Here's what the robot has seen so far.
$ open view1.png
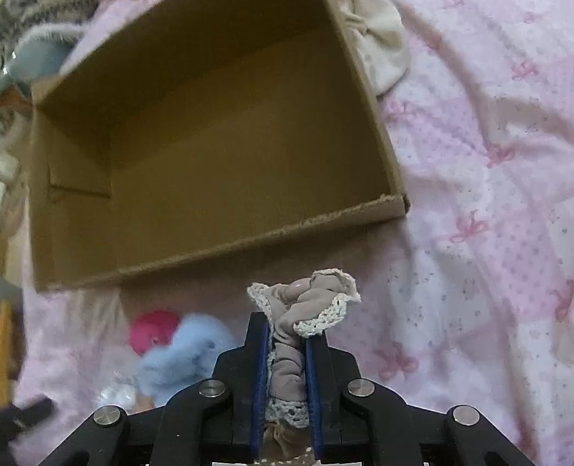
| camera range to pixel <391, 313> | 18.4 cm |
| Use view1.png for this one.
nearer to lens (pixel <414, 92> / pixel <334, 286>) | pixel <334, 286> |
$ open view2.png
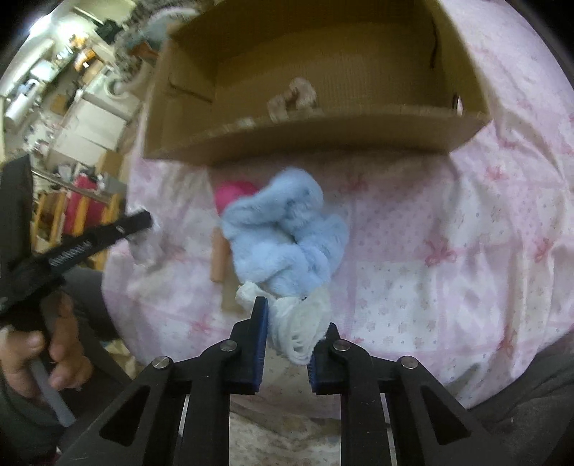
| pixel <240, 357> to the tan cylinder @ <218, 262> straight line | 12.8 cm |
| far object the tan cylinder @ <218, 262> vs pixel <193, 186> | pixel <193, 186> |
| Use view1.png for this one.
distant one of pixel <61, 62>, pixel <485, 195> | pixel <61, 62> |
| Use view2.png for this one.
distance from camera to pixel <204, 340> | 18.3 cm |
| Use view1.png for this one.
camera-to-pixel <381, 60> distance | 26.7 cm |
